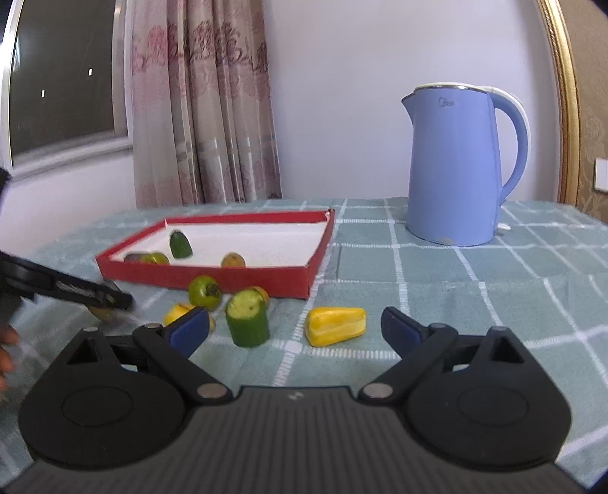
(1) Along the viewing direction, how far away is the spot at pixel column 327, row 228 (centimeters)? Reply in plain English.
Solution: Looking through the camera, the spot at pixel column 327, row 228 is about 35.9 cm away.
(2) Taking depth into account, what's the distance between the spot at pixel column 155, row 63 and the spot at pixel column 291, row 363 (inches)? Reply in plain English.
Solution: From the spot at pixel column 155, row 63 to the spot at pixel column 291, row 363 it is 42.2 in.
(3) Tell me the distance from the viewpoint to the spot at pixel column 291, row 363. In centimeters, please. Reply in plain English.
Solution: The z-distance from the camera to the spot at pixel column 291, row 363 is 19.4 cm.
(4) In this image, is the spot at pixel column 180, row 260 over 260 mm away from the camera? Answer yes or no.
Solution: Yes
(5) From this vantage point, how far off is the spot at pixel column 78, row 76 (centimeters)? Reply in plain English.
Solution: Seen from the camera, the spot at pixel column 78, row 76 lies at a depth of 73.6 cm.
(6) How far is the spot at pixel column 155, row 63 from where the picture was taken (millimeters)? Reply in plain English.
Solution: From the lens, the spot at pixel column 155, row 63 is about 790 mm away.
